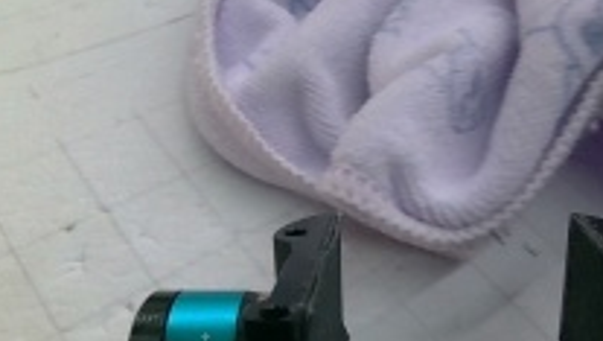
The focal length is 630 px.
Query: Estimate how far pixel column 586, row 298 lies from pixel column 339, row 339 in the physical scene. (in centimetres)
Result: Roughly 3.7 centimetres.
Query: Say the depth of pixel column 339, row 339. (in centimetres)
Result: I'd say 9.2 centimetres.
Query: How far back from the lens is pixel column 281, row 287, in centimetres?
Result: Roughly 7.8 centimetres.
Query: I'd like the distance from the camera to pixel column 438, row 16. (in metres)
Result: Somewhere near 0.157 metres.
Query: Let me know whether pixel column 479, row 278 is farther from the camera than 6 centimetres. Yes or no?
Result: yes
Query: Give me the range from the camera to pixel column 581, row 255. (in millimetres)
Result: Depth: 91 millimetres.
